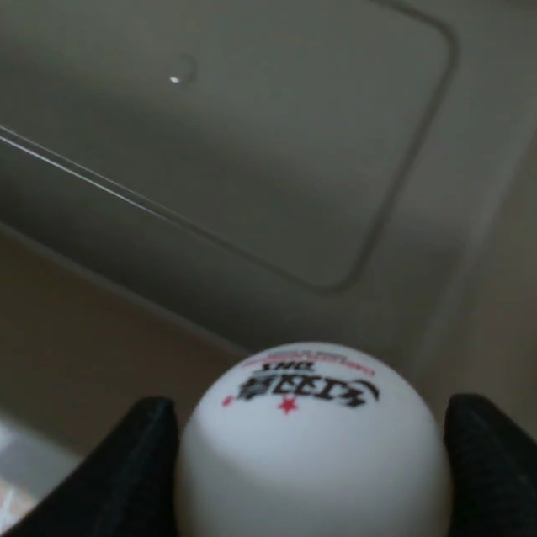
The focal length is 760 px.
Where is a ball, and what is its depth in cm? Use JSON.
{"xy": [314, 454], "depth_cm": 9.2}
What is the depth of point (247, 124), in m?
0.268
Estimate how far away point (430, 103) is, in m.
0.257
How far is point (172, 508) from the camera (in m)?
0.107
